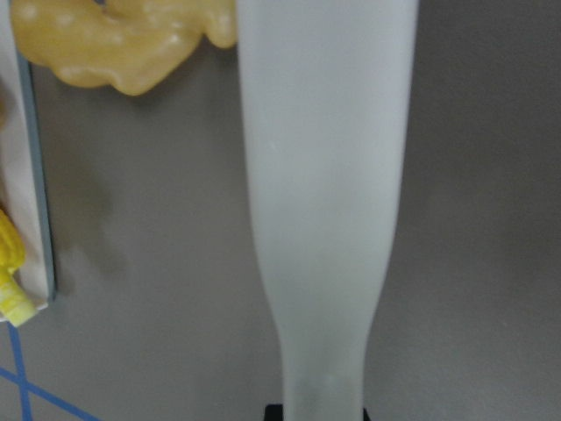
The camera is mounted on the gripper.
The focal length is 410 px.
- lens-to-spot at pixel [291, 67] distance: 9.9 centimetres.
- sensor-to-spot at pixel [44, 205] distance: 25.0 centimetres.
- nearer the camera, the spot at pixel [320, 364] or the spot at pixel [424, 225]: The spot at pixel [320, 364].
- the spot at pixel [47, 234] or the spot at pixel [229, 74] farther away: The spot at pixel [47, 234].
